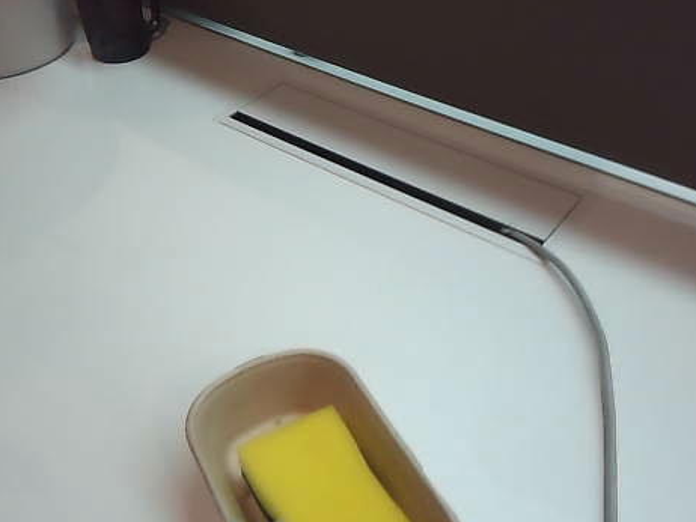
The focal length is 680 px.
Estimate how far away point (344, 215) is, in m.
0.633
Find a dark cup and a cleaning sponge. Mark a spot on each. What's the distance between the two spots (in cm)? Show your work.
Dark cup: pixel (119, 33), depth ≈ 82.9 cm
Cleaning sponge: pixel (306, 471), depth ≈ 40.8 cm
Gap in the image plane ≈ 47.2 cm
Depth gap = 82.9 − 40.8 = 42.1 cm
Total distance = √(gap in the image plane² + depth gap²) = √(47.2² + 42.1²) = 63.2 cm
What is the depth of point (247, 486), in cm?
43.4
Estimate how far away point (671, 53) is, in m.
0.533
